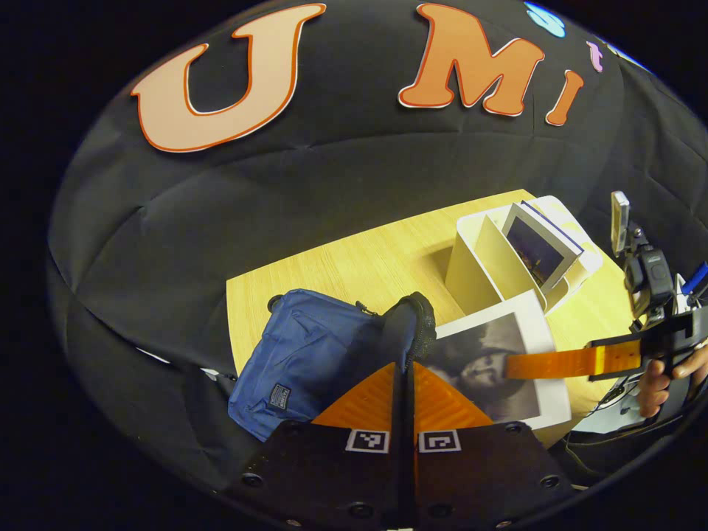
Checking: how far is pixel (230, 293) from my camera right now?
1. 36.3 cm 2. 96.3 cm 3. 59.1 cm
3.
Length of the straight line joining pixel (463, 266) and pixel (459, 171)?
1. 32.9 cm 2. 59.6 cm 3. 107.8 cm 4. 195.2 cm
1.
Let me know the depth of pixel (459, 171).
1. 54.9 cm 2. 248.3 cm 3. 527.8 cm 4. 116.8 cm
1.
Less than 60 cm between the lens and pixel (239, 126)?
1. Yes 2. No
1.
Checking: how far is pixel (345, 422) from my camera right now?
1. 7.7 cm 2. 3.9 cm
1.
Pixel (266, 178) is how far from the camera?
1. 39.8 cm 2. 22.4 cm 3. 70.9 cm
1.
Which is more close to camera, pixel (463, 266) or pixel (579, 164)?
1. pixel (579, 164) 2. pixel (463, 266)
2.
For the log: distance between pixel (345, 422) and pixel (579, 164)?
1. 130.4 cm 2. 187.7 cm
1.
